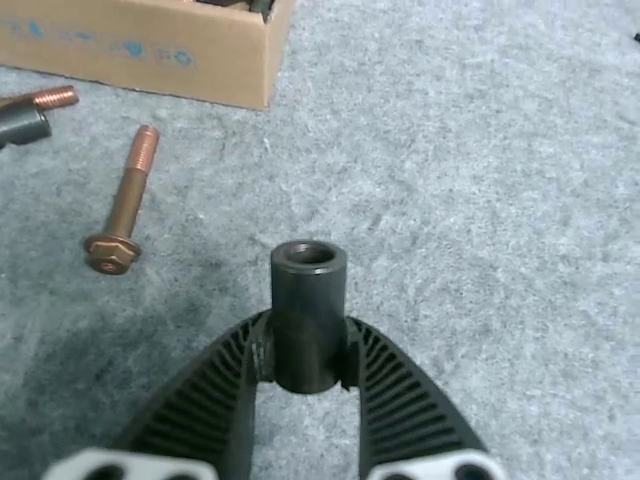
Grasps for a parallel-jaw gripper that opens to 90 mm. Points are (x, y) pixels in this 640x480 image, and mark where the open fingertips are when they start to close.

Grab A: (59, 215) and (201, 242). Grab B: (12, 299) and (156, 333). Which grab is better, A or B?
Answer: A

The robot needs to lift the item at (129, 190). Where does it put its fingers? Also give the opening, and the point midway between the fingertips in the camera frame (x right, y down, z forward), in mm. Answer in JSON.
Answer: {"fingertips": [[96, 205], [162, 204]], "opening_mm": 27, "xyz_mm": [-86, -15, 192]}

